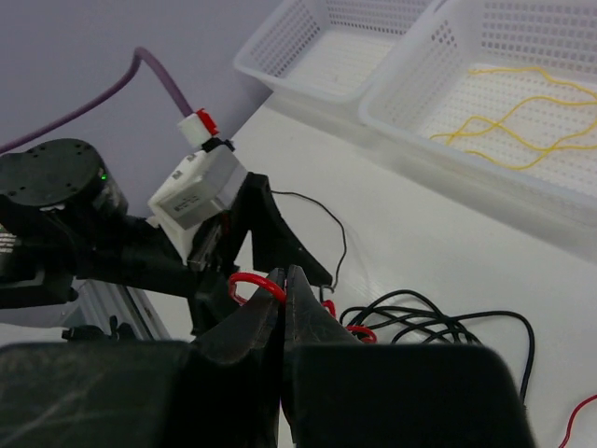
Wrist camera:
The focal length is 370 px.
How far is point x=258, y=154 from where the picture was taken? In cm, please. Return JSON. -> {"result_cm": 73.0}
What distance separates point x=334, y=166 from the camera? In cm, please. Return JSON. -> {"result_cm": 62.4}
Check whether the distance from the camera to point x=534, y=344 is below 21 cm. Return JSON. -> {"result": false}
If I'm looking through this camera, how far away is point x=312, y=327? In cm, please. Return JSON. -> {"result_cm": 8.5}
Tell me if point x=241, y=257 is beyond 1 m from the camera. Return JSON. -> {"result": false}
